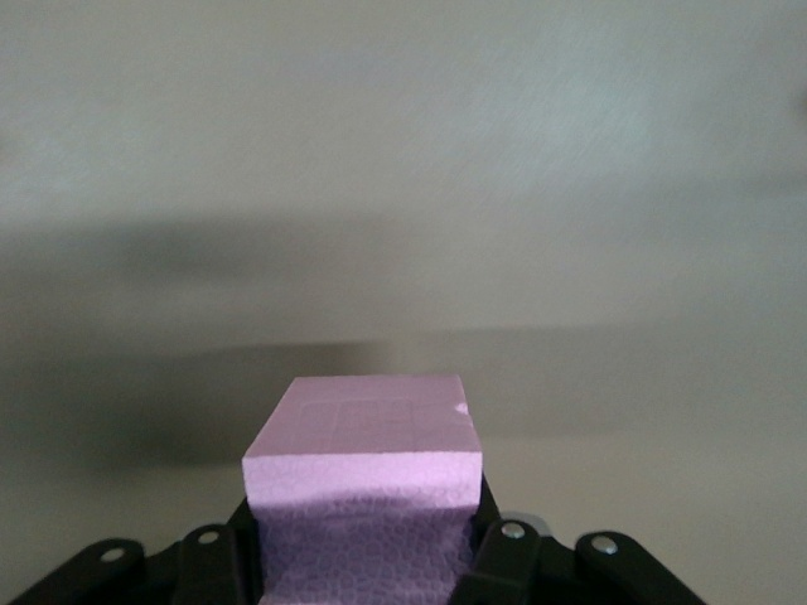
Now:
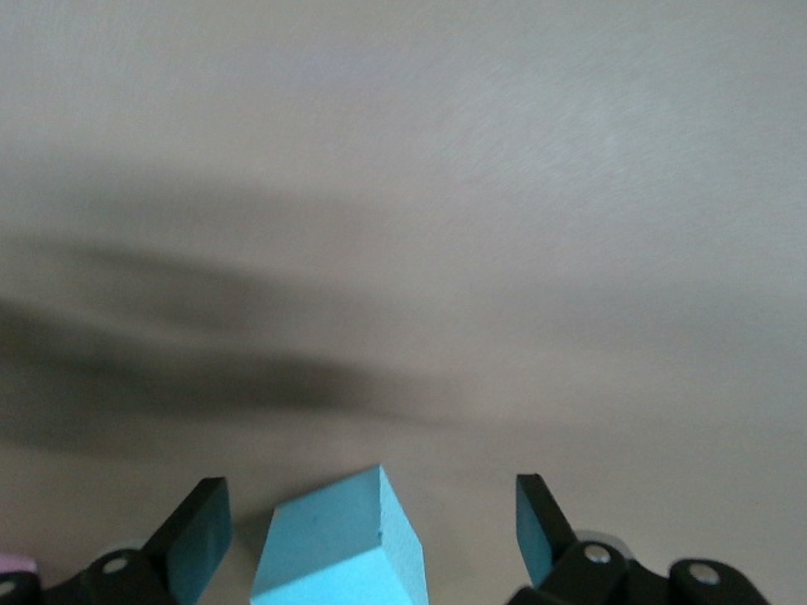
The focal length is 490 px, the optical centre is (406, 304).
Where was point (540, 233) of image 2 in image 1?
[509, 420]
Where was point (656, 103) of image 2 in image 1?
[570, 304]
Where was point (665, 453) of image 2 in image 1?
[674, 549]
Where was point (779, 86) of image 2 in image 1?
[668, 259]
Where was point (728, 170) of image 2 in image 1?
[649, 330]
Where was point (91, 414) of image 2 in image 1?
out of view
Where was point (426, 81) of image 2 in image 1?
[384, 345]
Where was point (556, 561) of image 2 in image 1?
on the gripper
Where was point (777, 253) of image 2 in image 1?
[715, 376]
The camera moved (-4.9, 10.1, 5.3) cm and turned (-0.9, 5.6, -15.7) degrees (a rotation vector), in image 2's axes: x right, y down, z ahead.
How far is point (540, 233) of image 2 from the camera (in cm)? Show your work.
In image 1: (509, 420)
Lens distortion: small
Without the rotation = (509, 420) rotated by (0.9, -5.6, 15.7) degrees = (427, 427)
Shift in y = 427 - 233 = 194 px
Pixels from centre = 427 - 304 = 123 px
Depth = (focal length * move down - pixels from centre * move ahead) / shift = (490 * 10.1 - 123 * 5.3) / 194 = (4949 - 651.9) / 194 = 4297.1 / 194 = 22.2 cm
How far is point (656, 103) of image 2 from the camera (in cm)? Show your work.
In image 1: (570, 304)
Lens distortion: small
Without the rotation = (570, 304) rotated by (0.9, -5.6, 15.7) degrees = (514, 333)
Shift in y = 333 - 103 = 230 px
Pixels from centre = 333 - 304 = 29 px
Depth = (focal length * move down - pixels from centre * move ahead) / shift = (490 * 10.1 - 29 * 5.3) / 230 = (4949 - 153.7) / 230 = 4795.3 / 230 = 20.8 cm
